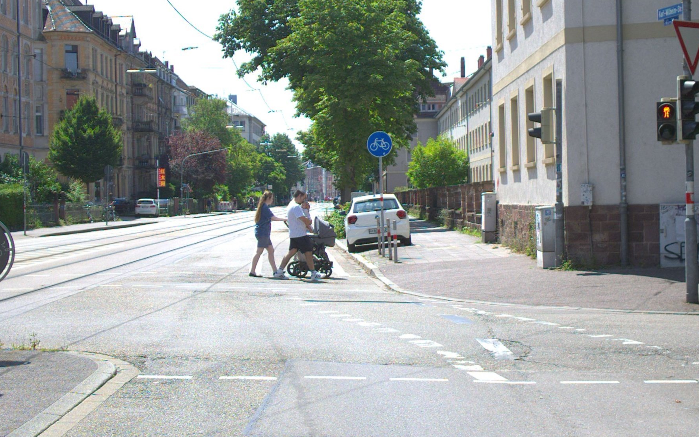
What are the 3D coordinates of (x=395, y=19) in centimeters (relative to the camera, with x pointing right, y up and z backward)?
(178, 765, -5216)

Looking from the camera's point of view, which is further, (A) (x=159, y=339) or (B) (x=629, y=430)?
(A) (x=159, y=339)

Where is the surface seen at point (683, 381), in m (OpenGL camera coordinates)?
(2.79, -1.35, -11.28)

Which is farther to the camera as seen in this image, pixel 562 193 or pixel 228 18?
pixel 228 18

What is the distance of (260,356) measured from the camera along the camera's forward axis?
41.2ft

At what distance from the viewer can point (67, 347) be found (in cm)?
1308

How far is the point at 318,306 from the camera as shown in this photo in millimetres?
18796

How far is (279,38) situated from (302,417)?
5222 cm

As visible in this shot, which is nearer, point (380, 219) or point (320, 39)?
point (380, 219)

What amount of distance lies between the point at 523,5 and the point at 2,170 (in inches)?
1748

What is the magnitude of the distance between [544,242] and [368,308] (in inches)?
380

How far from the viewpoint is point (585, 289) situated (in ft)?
68.0

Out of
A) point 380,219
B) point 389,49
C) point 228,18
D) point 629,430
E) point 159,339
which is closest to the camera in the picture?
point 629,430

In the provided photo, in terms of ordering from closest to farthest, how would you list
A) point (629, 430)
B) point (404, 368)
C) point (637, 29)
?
point (629, 430) → point (404, 368) → point (637, 29)

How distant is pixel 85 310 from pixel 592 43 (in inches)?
404

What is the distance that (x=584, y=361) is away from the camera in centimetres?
1262

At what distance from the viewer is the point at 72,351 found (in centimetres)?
1253

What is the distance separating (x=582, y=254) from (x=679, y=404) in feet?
43.1

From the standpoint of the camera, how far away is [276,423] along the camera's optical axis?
9.19 m

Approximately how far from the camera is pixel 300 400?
10.1 m

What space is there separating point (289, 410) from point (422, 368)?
276 centimetres

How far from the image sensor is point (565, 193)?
82.0 ft

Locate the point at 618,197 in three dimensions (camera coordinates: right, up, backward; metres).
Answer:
(4.59, 0.36, -23.04)
